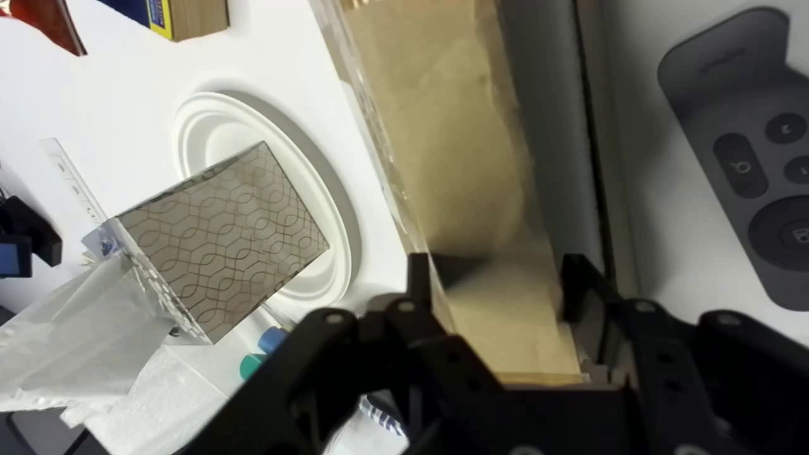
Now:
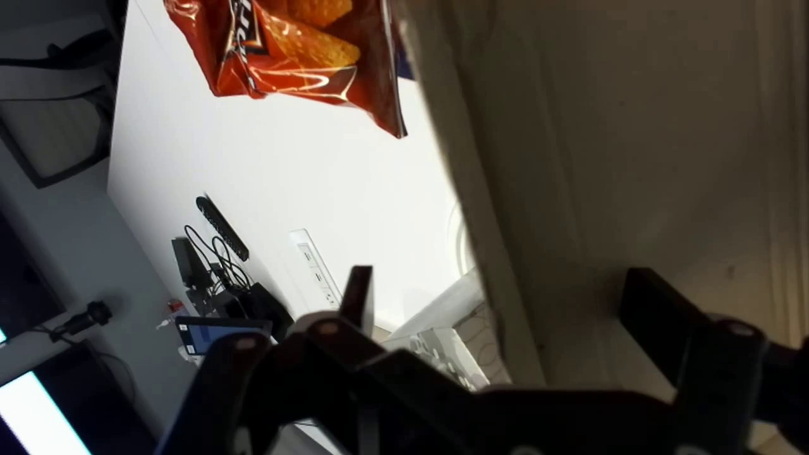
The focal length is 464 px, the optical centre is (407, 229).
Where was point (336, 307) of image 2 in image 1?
[98, 222]
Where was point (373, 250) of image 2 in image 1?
[121, 163]
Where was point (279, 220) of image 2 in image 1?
[26, 126]
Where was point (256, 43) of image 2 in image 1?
out of view
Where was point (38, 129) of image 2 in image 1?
out of view
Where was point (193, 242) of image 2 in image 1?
out of view
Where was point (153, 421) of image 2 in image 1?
out of view
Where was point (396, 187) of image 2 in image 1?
[131, 102]
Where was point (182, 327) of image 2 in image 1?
out of view
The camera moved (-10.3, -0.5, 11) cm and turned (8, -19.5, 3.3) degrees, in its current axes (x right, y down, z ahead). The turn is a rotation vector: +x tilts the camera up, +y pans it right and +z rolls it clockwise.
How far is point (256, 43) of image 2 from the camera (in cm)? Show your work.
Match in image 1: out of view, so can't triangulate
Depth ≈ 24.8 cm
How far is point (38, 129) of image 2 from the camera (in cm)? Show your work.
Match in image 1: out of view, so can't triangulate
Depth ≈ 228.1 cm
